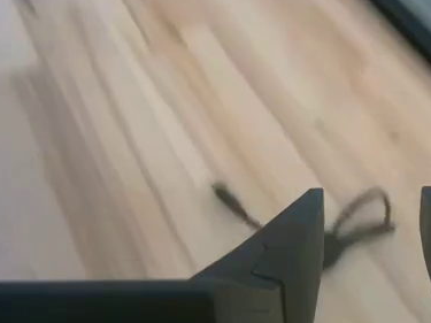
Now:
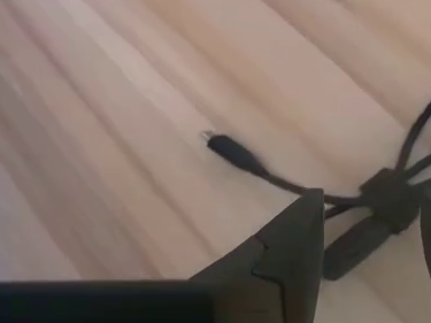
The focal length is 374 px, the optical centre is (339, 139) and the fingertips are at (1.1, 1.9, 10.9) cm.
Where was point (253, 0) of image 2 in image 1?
[266, 111]
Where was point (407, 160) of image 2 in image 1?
[339, 229]
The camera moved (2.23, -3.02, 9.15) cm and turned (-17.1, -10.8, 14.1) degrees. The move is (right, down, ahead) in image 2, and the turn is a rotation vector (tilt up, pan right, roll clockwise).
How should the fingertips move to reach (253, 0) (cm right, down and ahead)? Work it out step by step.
Same point in image 1: (266, 111)
Lens distortion: small
With the camera's turn undone = (266, 111) rotated by (17.1, 10.8, -14.1) degrees = (316, 7)
Shift in x = 316 − 253 = 63 px
Pixels from centre = 316 − 339 = -23 px
Depth = (focal length × move right − pixels from centre × move ahead) / shift = (374 × 2.23 − (-23) × 9.15) / 63 = (834.02 − (-210.45)) / 63 = 1044.47 / 63 = 16.6 cm
Right of the camera = (x − centre x) × depth / focal length = (253 − 339) × 16.6 / 374 = -3.8 cm
Down from the camera = (y − centre y) × depth / focal length = (0 − 139) × 16.6 / 374 = -6.2 cm
Offset = (right, down, depth) − fingertips = (-3.8, -6.2, 16.6) − (1.1, 1.9, 10.9) = (-4.9, -8.1, 5.7) cm
Would closing now pinch that exact spot? no
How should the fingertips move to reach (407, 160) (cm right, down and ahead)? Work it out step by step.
Same point in image 1: (339, 229)
Lens distortion: small
With the camera's turn undone = (339, 229) rotated by (17.1, 10.8, -14.1) degrees = (418, 106)
Shift in y = 106 − 160 = -54 px
Pixels from centre = 106 − 139 = -33 px
Depth = (focal length × move down − pixels from centre × move ahead) / shift = (374 × (-3.02) − (-33) × 9.15) / (-54) = (-1129.48 − (-301.95)) / (-54) = -827.53 / (-54) = 15.3 cm
Right of the camera = (x − centre x) × depth / focal length = (407 − 339) × 15.3 / 374 = 2.8 cm
Down from the camera = (y − centre y) × depth / focal length = (160 − 139) × 15.3 / 374 = 0.9 cm
Offset = (right, down, depth) − fingertips = (2.8, 0.9, 15.3) − (1.1, 1.9, 10.9) = (1.7, -1.0, 4.4) cm
Would closing now pinch that exact spot? no
